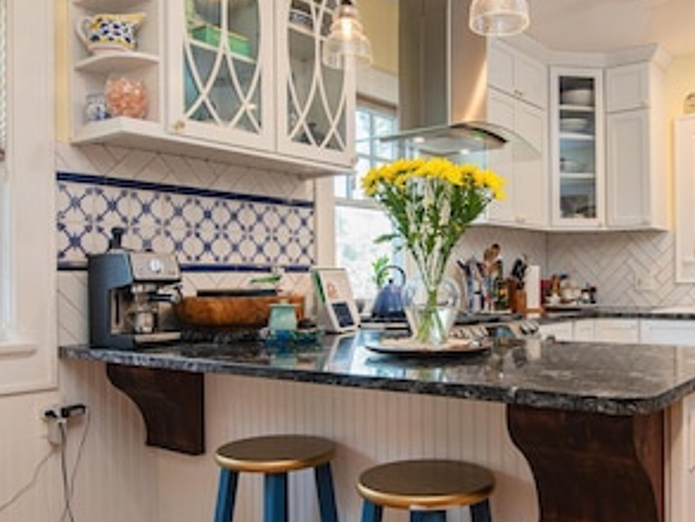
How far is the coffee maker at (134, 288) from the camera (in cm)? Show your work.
Opposite edges: (121, 228), (121, 349)
True size: about 37.1 cm
Size in the image = 349 - 228 = 121 px
Focal length: about 690 px
Depth = focal length * true size / size in the image = 690 * 37.1 / 121 = 211.6 cm
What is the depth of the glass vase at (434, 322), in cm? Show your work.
Opposite edges: (442, 277), (442, 343)
True size: about 18.0 cm
Size in the image = 343 - 277 = 66 px
Depth = focal length * true size / size in the image = 690 * 18.0 / 66 = 188.2 cm
